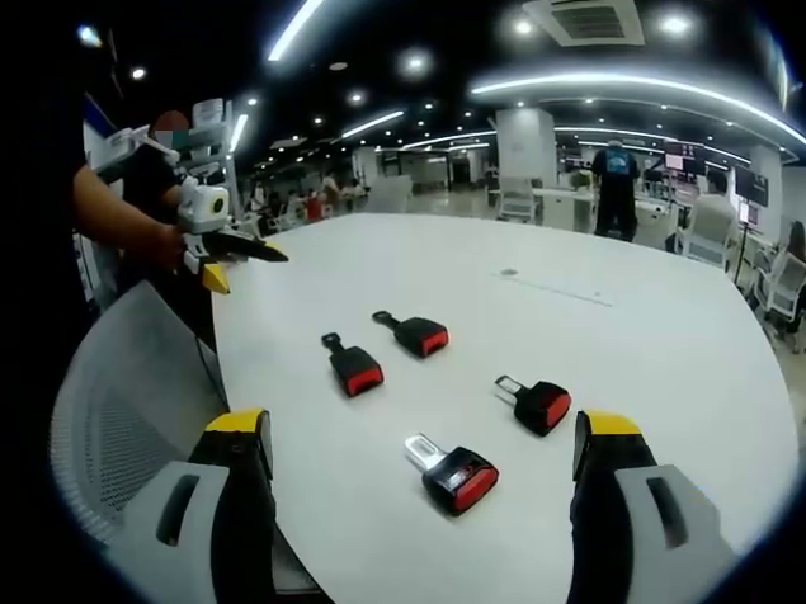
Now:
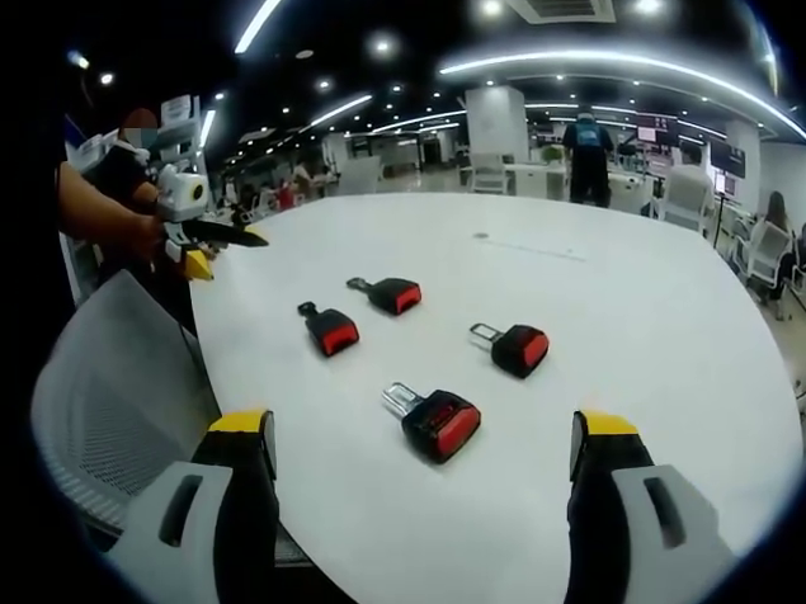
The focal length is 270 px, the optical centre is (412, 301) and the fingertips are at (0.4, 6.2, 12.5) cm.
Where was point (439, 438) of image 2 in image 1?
[457, 496]
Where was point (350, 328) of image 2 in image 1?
[376, 370]
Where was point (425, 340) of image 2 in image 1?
[450, 388]
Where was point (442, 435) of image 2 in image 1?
[460, 494]
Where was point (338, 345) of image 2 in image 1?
[362, 387]
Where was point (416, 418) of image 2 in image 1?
[437, 473]
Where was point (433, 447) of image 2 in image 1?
[450, 502]
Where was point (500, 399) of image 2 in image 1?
[519, 456]
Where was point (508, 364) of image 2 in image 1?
[530, 421]
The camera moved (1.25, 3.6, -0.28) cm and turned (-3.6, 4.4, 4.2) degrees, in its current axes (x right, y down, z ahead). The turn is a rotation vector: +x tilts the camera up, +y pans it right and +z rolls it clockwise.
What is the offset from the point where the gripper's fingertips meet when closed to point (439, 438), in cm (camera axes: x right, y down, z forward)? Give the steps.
Match in image 1: (457, 496)
Lens distortion: too large to triangulate
Depth ≈ 17.7 cm
Right of the camera ≈ 2.0 cm
Down from the camera ≈ 10.0 cm
Offset = (right, down, depth) − fingertips = (2.0, 10.0, 17.7) − (0.4, 6.2, 12.5) = (1.6, 3.8, 5.2) cm
Between the fingers? no
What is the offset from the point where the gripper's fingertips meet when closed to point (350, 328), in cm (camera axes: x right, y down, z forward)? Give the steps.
Match in image 1: (376, 370)
Lens distortion: too large to triangulate
Depth ≈ 32.2 cm
Right of the camera = (x − centre x) × depth ÷ focal length = (350 − 412) × 32.2 ÷ 270 = -7.4 cm
Down from the camera = (y − centre y) × depth ÷ focal length = (328 − 301) × 32.2 ÷ 270 = 3.2 cm
Offset = (right, down, depth) − fingertips = (-7.4, 3.2, 32.2) − (0.4, 6.2, 12.5) = (-7.8, -3.0, 19.7) cm
Between the fingers? no
